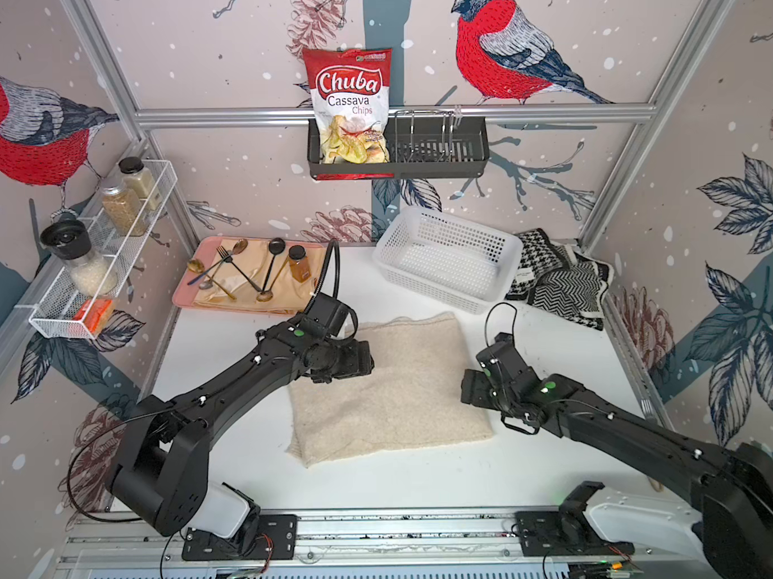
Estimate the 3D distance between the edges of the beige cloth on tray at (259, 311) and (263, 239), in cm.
23.9
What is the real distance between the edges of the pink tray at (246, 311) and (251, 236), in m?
0.247
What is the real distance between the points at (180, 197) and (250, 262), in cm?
25.9
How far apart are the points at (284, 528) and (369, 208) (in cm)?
82.4
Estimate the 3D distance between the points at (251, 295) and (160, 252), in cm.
28.3
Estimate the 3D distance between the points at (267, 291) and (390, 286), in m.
0.338
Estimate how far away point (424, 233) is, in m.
1.216
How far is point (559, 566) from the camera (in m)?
0.719
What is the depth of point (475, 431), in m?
0.850
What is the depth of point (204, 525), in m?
0.552
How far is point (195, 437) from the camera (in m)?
0.420
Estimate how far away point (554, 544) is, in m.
0.733
